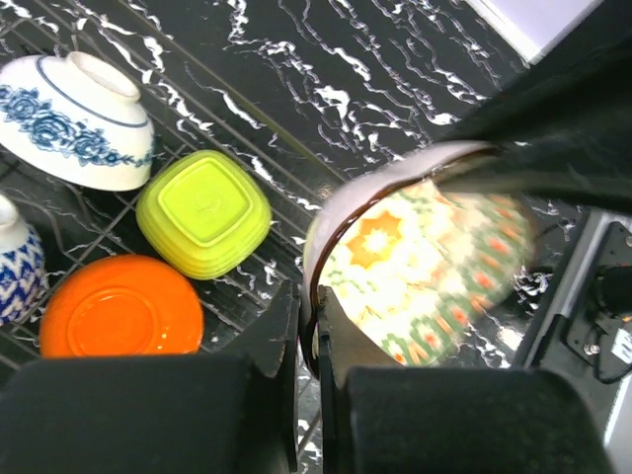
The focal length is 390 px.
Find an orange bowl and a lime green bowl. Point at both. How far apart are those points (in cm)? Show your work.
Orange bowl: at (125, 305), depth ≈ 26.7 cm
Lime green bowl: at (202, 212), depth ≈ 29.8 cm
Difference across the image ≈ 8.0 cm
Depth difference = 29.8 - 26.7 = 3.1 cm
Total distance = √(difference across the image² + depth difference²) = √(8.0² + 3.1²) = 8.6 cm
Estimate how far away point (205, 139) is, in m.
0.38
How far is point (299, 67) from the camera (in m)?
0.42
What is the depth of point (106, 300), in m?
0.26
